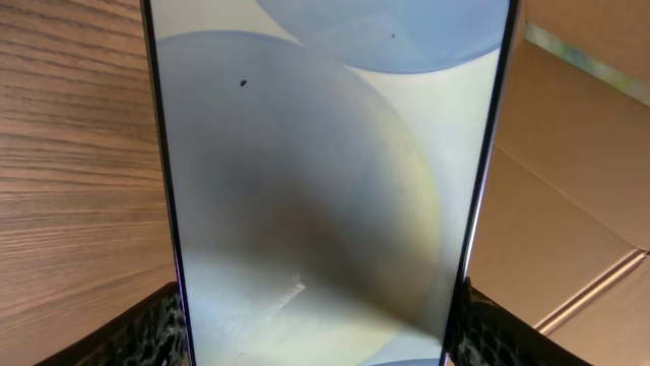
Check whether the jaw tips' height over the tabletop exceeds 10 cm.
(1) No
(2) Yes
2
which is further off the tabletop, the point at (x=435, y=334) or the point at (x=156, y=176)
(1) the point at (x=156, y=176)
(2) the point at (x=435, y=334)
2
